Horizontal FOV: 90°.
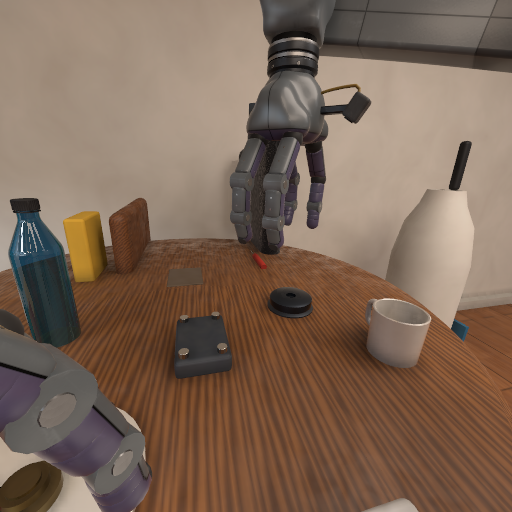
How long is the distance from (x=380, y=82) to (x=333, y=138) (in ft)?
1.373

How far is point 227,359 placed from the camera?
1.333 ft

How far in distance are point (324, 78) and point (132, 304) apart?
1.549 metres

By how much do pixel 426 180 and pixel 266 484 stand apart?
2122 mm

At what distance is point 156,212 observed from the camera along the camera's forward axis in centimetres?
144.0

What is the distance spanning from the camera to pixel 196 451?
0.969ft

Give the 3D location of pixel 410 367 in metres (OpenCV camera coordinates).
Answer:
(0.264, 0.191, 0.436)

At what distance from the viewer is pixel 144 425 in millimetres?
323

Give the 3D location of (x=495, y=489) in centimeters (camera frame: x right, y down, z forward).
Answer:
(25.3, 24.6, 26.9)

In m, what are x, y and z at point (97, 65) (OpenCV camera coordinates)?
(-0.729, -0.876, 1.175)

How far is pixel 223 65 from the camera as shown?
4.259 feet

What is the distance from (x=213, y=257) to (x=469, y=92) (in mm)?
2055

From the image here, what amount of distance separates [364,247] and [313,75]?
5.739 feet

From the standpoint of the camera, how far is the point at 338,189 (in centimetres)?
167.7

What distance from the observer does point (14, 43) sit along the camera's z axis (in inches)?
42.69

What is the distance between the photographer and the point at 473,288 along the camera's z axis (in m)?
2.327

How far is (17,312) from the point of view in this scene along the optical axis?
0.554 metres

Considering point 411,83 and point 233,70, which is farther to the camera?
point 411,83

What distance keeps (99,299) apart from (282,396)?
1.629ft

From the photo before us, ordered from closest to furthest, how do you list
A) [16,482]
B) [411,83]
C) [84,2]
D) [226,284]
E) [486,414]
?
1. [16,482]
2. [486,414]
3. [226,284]
4. [84,2]
5. [411,83]

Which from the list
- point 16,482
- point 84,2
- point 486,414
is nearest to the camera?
point 16,482

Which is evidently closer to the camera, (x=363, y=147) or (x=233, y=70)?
(x=233, y=70)
